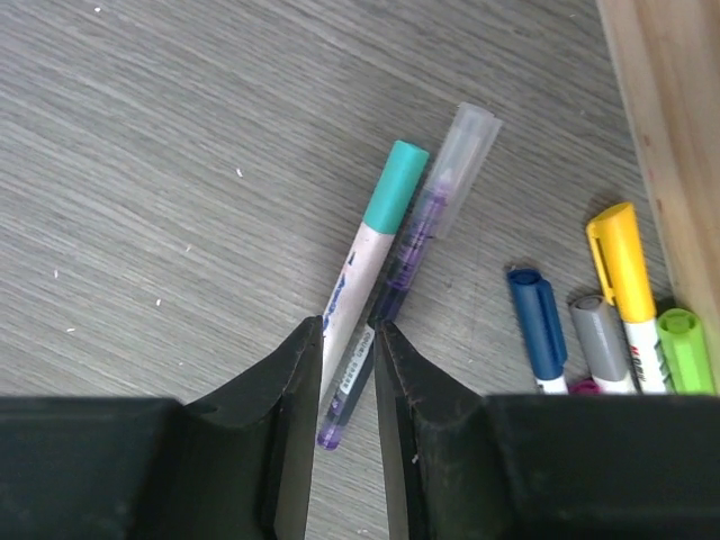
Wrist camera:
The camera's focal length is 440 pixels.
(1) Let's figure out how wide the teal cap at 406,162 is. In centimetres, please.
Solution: 1.2 cm.
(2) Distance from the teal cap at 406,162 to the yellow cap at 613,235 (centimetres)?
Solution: 7.2 cm.
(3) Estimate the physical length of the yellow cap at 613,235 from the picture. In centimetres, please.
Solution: 4.1 cm.
